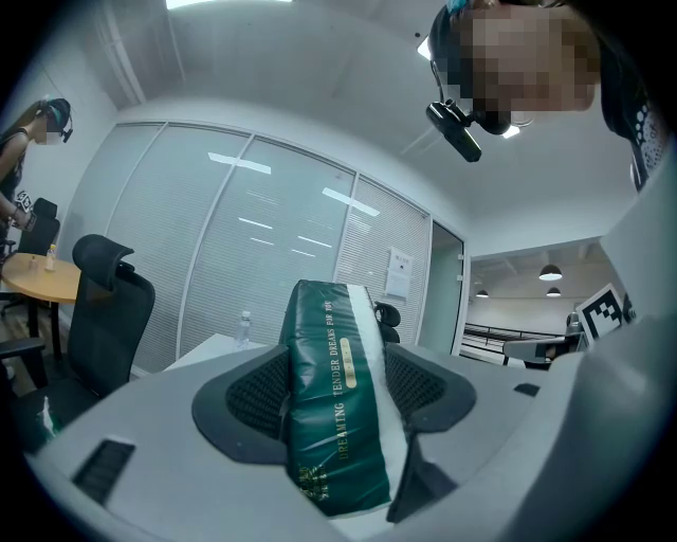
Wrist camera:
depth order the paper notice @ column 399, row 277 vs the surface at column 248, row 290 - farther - the paper notice @ column 399, row 277
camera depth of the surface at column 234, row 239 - 108.0 cm
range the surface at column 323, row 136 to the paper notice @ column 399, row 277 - 171.5 cm
